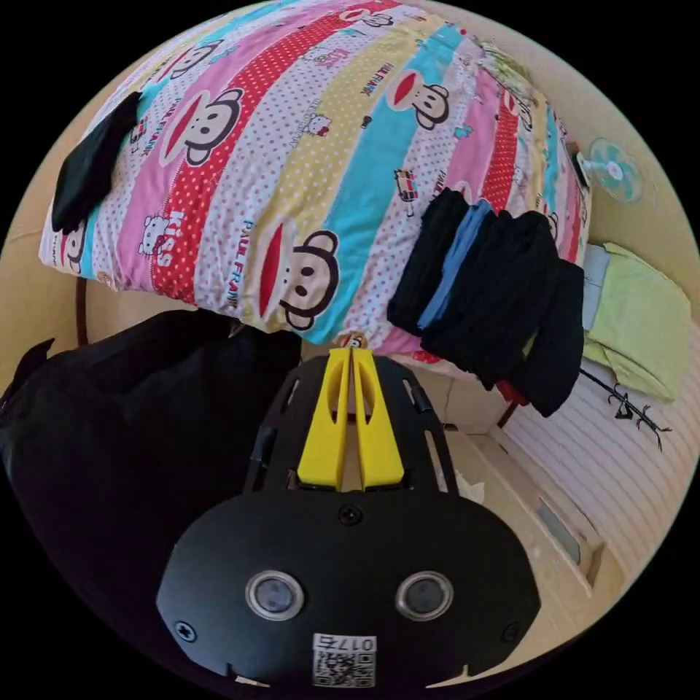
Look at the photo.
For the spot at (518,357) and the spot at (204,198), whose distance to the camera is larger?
The spot at (518,357)
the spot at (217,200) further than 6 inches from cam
Yes
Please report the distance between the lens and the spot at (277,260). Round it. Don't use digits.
Twelve inches
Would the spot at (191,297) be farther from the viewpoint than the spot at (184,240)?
Yes
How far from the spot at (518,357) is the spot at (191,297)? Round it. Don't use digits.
Twenty-seven inches
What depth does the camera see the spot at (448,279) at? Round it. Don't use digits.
Fourteen inches
